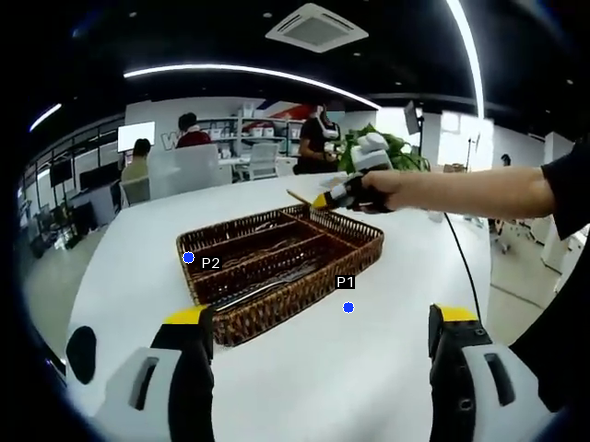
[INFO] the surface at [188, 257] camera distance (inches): 11
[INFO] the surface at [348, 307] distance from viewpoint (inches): 10
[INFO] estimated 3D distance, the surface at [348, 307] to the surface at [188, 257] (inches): 10
